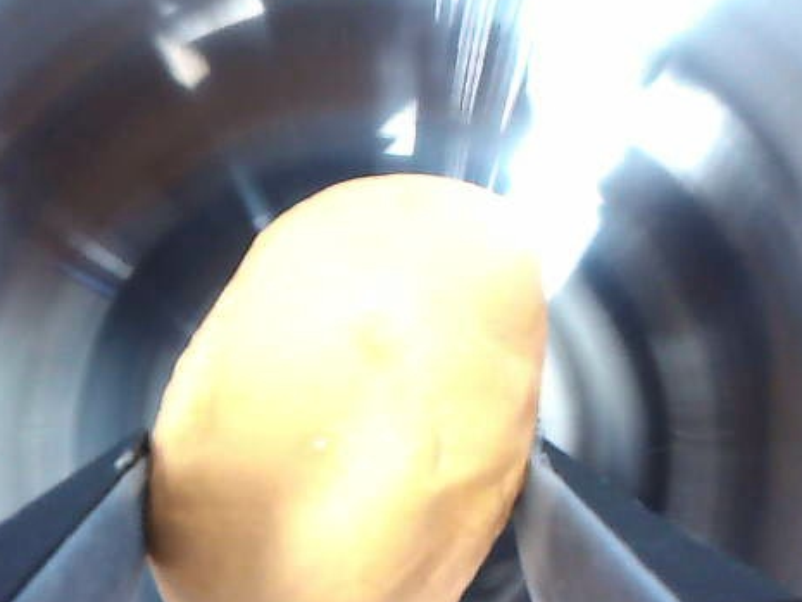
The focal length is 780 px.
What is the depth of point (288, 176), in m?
0.206
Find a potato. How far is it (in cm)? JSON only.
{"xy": [349, 442], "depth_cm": 10.1}
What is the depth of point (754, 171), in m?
0.171
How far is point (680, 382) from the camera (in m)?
0.201
